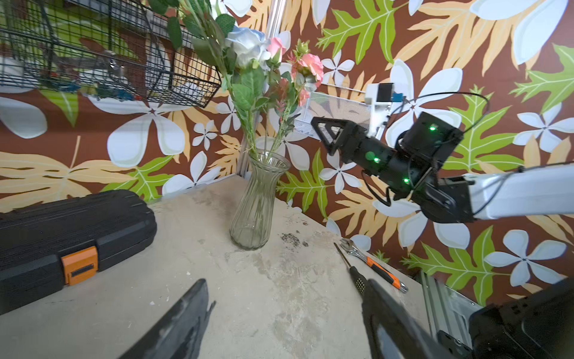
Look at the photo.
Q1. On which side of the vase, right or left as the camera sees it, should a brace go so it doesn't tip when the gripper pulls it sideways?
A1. right

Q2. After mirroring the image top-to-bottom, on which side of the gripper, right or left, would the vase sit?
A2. left

